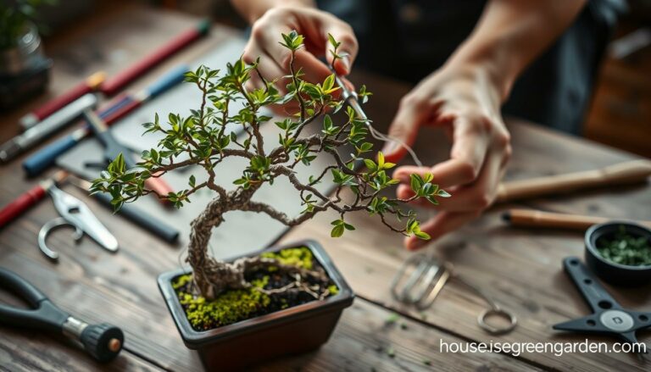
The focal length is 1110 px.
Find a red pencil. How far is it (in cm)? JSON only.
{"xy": [153, 59], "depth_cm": 113.2}
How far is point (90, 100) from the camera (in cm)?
107.2
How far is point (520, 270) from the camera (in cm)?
91.3
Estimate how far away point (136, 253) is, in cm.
91.7
